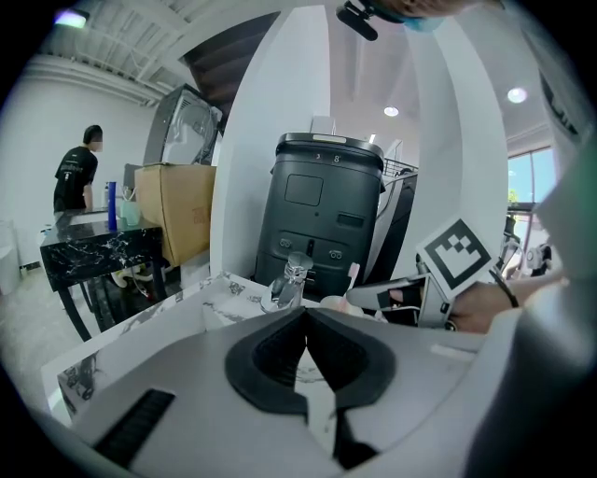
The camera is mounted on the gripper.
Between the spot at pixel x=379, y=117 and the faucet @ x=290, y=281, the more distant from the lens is the spot at pixel x=379, y=117.
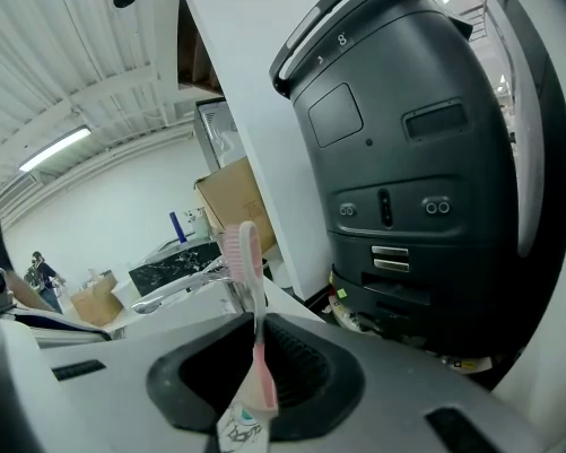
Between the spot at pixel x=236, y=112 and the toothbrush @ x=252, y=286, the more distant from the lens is the spot at pixel x=236, y=112.
